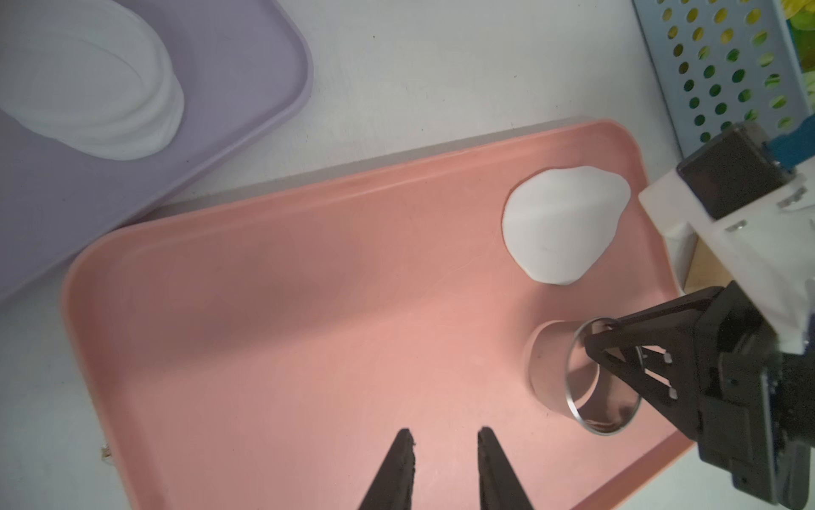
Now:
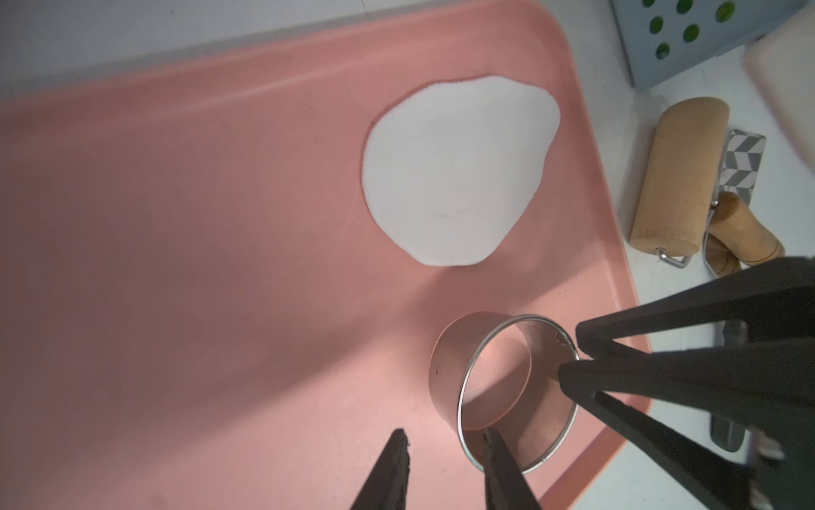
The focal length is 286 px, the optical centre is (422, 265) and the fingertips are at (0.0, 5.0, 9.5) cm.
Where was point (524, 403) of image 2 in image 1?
[600, 385]
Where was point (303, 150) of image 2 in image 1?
[471, 202]
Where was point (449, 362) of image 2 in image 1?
[549, 349]
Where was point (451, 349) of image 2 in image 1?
[549, 341]
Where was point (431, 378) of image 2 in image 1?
[533, 361]
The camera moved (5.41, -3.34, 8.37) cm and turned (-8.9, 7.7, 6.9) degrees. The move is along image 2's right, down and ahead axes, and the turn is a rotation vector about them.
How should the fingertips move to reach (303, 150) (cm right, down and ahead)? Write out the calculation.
Same point in image 1: (471, 202)
Lens distortion: small
Corrected for the turn = (471, 202) rotated by (8.9, -7.7, -6.9) degrees = (423, 151)
Shift in x = 423 - 303 = 120 px
Pixels from centre = 423 - 422 = 1 px
Depth = (focal length * move right - pixels from centre * move ahead) / shift = (286 * 5.41 - 1 * 8.37) / 120 = (1547.26 - 8.37) / 120 = 1538.89 / 120 = 12.8 cm
Right of the camera: about -5.4 cm
Down from the camera: about -4.9 cm
From the fingertips = (right, down, depth) - fingertips = (-5.4, -4.9, 12.8) - (0.0, 5.0, 9.5) = (-5.4, -9.9, 3.3) cm
Between the fingers? no
